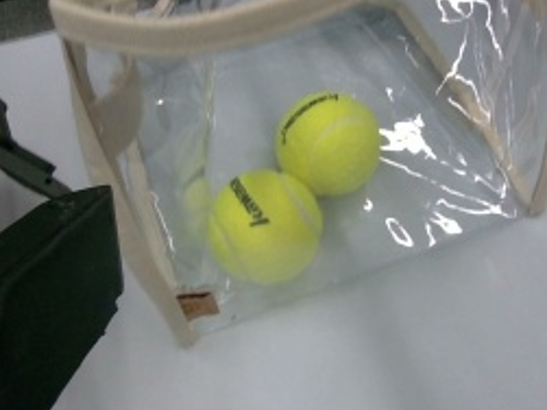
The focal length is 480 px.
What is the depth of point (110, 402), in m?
0.270
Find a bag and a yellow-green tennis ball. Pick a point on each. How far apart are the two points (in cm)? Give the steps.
Bag: pixel (404, 14), depth ~ 40.0 cm
Yellow-green tennis ball: pixel (266, 214), depth ~ 25.2 cm
Difference across the image ~ 18.7 cm
Depth difference = 40.0 - 25.2 = 14.8 cm
Straight-line distance = sqrt(difference across the image**2 + depth difference**2) = sqrt(18.7**2 + 14.8**2) = 23.8 cm
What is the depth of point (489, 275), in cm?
30.1
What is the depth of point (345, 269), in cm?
30.4
